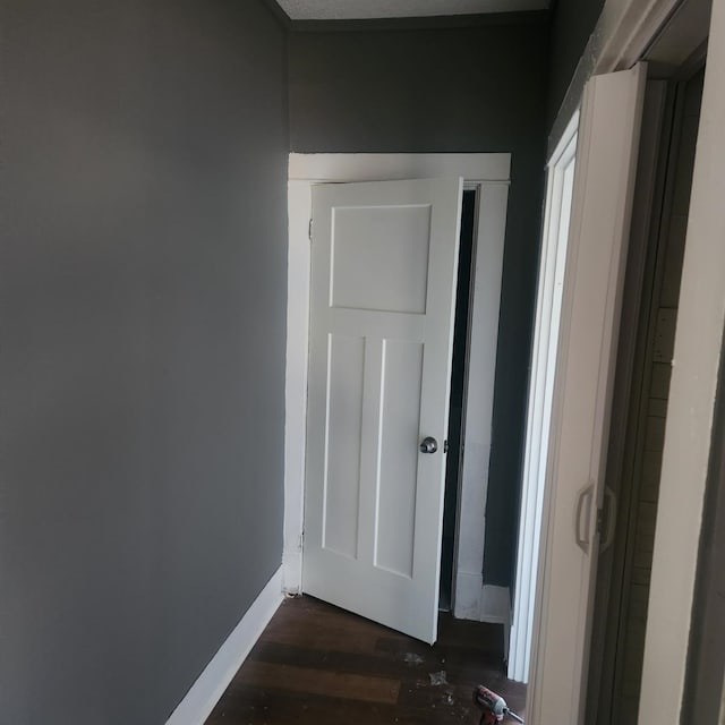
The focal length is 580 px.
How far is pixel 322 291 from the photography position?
2668 mm

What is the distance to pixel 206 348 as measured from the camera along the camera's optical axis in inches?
76.1

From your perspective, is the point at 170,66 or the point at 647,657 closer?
the point at 647,657

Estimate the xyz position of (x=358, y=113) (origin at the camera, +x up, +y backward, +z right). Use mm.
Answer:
(1110, -2574, -18)

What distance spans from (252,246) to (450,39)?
124 cm

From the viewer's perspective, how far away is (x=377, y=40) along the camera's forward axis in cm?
251

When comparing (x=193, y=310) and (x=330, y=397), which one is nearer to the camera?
(x=193, y=310)

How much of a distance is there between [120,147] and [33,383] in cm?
62

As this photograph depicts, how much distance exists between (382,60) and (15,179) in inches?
74.1

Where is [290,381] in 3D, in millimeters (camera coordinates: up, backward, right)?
(-90, -2768, -345)

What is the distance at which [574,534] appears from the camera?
135cm

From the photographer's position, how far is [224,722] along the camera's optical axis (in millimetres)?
2021

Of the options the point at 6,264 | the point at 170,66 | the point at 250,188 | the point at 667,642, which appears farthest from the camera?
the point at 250,188

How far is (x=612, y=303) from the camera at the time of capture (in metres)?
1.27

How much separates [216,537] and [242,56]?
1758mm

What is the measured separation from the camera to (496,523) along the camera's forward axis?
8.72 feet

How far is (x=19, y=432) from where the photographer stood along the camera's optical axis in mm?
1144

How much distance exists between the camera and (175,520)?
1.78 meters

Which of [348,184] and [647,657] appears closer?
[647,657]

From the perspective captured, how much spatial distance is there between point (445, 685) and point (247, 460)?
3.86 feet

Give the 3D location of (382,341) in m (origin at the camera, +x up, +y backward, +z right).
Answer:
(0.09, -2.53, 0.09)

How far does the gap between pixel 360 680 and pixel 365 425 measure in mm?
1028

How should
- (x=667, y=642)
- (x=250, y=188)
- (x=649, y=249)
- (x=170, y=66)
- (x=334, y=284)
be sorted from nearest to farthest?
1. (x=667, y=642)
2. (x=649, y=249)
3. (x=170, y=66)
4. (x=250, y=188)
5. (x=334, y=284)
